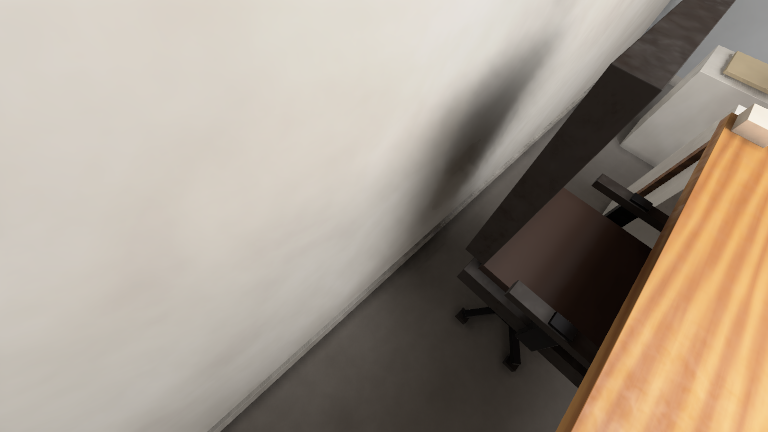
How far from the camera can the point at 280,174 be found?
38.5 cm

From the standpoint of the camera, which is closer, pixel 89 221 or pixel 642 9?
pixel 89 221

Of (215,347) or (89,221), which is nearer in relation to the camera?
(89,221)

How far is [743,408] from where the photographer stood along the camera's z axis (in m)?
0.534

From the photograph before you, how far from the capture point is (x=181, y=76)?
0.748 feet

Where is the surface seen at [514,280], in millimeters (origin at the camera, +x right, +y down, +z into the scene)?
(381, 188, 864)

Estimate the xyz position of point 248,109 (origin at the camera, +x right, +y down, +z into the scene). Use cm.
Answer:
(-13.2, -10.4, 28.9)

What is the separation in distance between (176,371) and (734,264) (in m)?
1.227

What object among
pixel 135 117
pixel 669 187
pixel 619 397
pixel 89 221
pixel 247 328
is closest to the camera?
pixel 135 117

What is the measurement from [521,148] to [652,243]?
856mm

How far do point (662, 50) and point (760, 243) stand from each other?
2.283 ft

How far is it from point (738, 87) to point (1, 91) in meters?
2.543

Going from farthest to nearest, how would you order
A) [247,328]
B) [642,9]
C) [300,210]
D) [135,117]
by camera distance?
[642,9] → [247,328] → [300,210] → [135,117]

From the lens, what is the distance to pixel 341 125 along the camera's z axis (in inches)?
16.09

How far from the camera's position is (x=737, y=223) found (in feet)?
2.517

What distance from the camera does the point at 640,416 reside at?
20.06 inches

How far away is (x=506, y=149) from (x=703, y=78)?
46.91 inches

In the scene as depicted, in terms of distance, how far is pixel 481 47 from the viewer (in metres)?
0.553

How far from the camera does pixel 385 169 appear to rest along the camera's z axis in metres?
0.607

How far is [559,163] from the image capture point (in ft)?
1.713

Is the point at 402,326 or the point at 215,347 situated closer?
the point at 215,347

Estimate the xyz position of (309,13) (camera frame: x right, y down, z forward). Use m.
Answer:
(-0.067, -0.183, 0.268)

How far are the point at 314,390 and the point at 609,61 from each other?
2.737 metres
